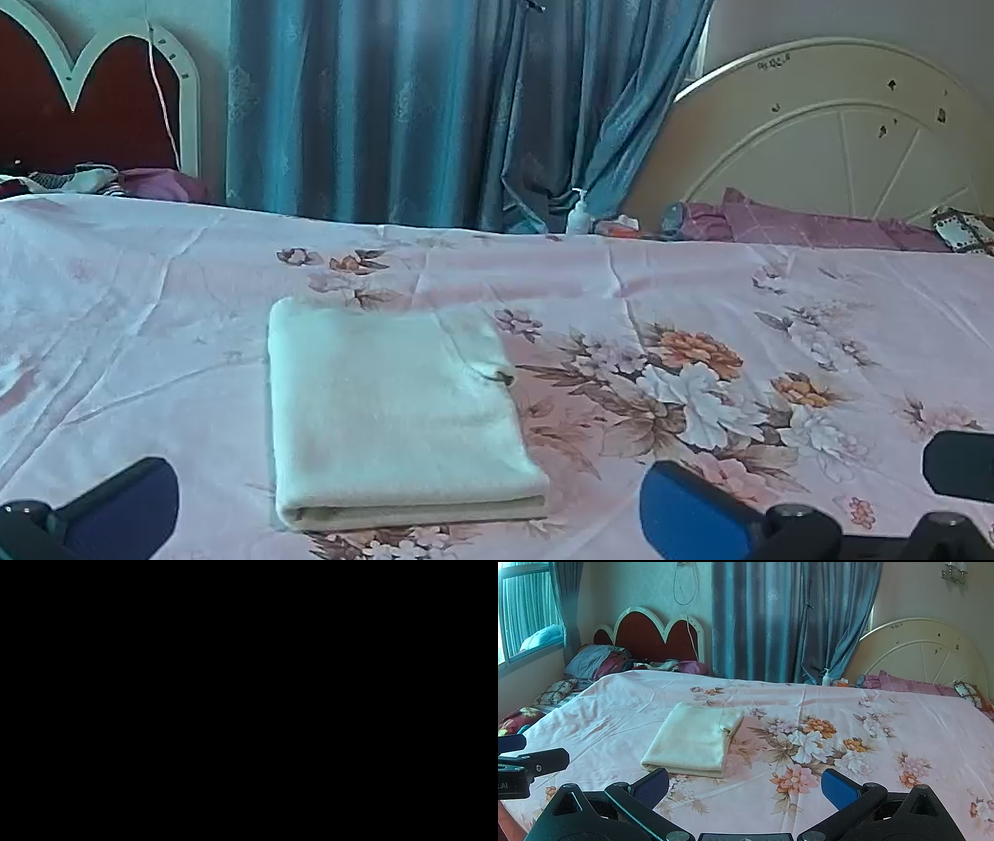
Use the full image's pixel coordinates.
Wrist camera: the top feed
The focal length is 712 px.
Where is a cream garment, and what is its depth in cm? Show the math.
Location: (397, 414)
Endpoints: (269, 416), (515, 403)
Span in pixels = √((515 − 269)² + (416 − 403)²) = 246 px
Actual span ≈ 17.9 cm
Distance from the camera = focal length × actual span / span in pixels = 712 × 17.9 / 246 = 51.8 cm
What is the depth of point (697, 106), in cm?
189.4
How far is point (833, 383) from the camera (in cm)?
64.1
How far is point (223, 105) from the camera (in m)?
1.90
